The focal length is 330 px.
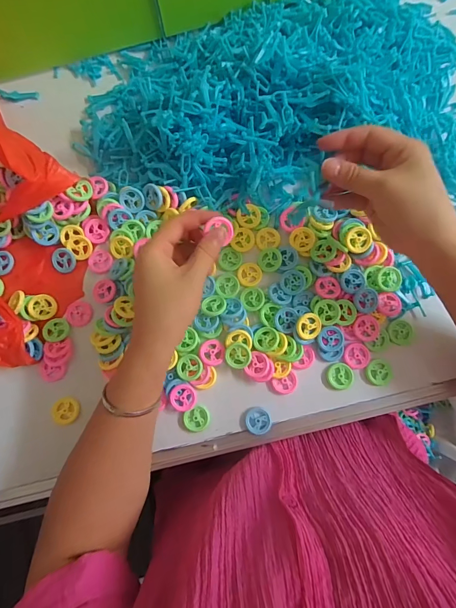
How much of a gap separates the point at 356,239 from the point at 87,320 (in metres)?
0.329

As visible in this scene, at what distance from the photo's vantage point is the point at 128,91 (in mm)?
441

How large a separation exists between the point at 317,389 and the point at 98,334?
0.264 meters

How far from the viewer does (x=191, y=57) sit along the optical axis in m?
0.429

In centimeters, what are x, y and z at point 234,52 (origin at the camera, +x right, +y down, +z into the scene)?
(0.8, -30.0, 39.9)

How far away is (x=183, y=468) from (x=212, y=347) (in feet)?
0.666

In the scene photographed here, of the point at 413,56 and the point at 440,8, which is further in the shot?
the point at 440,8

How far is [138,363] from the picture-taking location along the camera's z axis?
0.291m

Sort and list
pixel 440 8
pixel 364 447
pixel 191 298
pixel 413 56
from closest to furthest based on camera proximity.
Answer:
pixel 191 298
pixel 364 447
pixel 413 56
pixel 440 8

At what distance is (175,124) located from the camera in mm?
369

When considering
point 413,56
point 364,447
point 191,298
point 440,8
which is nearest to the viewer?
point 191,298

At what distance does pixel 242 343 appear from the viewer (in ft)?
1.225

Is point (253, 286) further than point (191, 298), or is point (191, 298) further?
point (253, 286)

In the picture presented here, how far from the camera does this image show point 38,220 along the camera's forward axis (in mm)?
380

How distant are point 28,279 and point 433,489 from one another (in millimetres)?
492

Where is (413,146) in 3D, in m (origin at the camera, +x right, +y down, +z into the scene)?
(0.160, -0.136, 0.288)

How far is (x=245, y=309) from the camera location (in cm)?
38.9

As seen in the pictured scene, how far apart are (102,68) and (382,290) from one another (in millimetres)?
470

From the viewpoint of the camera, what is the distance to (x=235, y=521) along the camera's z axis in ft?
0.961

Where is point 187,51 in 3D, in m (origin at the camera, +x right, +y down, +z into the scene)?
(-0.052, -0.328, 0.433)

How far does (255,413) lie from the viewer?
1.233 feet

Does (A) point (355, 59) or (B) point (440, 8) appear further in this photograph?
(B) point (440, 8)

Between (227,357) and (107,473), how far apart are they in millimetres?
161
